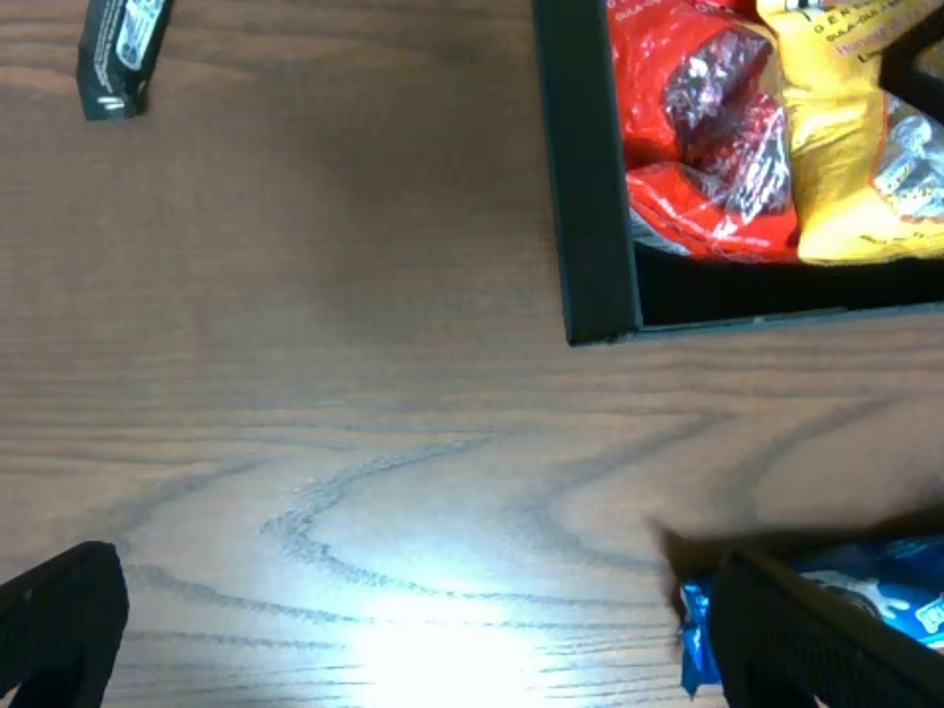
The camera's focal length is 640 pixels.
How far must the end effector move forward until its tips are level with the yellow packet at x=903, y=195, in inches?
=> 6.7 in.
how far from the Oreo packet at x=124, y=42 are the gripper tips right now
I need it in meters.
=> 0.283 m.
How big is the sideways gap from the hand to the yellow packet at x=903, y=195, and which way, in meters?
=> Right by 0.185 m.
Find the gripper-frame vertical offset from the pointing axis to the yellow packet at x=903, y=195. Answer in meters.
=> Up by 0.022 m.
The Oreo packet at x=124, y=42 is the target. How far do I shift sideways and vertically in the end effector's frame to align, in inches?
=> Left by 5.0 in, up by 2.9 in.
